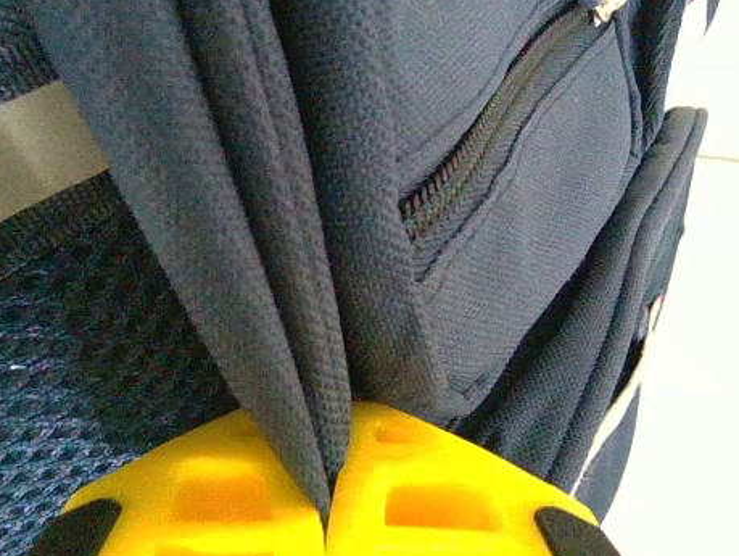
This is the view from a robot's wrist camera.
The segment joining the navy fabric at (x=272, y=176) and the spot at (x=24, y=318) has a length of 0.038 m.
A string stretched from the spot at (x=179, y=258) to the spot at (x=569, y=510) would measure 0.047 m.
A string stretched from the spot at (x=92, y=434) to the spot at (x=319, y=485) would measure 0.038 m.
When the spot at (x=717, y=284) and the spot at (x=24, y=318) are compared by distance to the camera, the closer is the spot at (x=24, y=318).
By my estimate, the navy fabric at (x=272, y=176) is 0.064 m from the camera.
The distance of the spot at (x=717, y=284) from the spot at (x=163, y=70) is about 0.741 m.
From the lens, the spot at (x=92, y=434) is about 0.087 m away.
